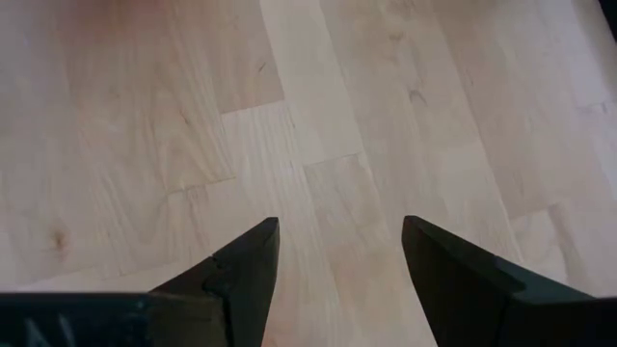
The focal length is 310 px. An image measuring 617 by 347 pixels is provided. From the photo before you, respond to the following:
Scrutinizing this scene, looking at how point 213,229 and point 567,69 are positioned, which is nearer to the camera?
point 213,229

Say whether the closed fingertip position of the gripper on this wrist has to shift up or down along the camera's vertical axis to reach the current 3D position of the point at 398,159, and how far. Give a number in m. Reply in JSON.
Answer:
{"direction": "up", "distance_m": 0.029}

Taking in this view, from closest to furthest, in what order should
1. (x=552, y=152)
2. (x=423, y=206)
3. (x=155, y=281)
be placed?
(x=155, y=281), (x=423, y=206), (x=552, y=152)

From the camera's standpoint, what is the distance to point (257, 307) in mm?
79

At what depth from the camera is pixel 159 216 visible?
0.659 ft

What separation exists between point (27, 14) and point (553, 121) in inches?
15.69

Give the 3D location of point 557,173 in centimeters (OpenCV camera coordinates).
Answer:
(19.4, 0.0, 24.5)

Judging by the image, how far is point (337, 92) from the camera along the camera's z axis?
232 millimetres

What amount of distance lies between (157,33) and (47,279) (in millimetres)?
175

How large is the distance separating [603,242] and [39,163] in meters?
0.41

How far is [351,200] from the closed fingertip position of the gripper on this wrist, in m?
0.11

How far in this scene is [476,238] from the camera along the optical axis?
22.7 centimetres

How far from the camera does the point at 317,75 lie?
0.762ft

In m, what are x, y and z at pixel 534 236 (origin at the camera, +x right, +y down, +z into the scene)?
(0.167, 0.047, 0.233)

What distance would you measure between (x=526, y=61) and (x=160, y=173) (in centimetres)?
30.1

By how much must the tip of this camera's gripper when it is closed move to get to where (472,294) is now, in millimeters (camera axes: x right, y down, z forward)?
(24, 8, -42)

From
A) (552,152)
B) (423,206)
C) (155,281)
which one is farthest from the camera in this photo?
(552,152)

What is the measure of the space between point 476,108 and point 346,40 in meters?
0.12

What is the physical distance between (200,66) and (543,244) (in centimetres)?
28.5

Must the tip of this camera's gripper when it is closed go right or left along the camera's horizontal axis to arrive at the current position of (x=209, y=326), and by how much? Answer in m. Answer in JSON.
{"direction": "left", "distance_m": 0.027}

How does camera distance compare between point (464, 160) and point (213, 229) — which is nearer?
point (213, 229)

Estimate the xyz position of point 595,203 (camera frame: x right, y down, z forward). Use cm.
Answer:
(22.4, 2.3, 24.5)

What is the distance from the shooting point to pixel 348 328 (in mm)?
204

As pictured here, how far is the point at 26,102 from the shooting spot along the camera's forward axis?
201 millimetres

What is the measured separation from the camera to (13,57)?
0.20 meters

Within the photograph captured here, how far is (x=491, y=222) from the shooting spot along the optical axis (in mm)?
230
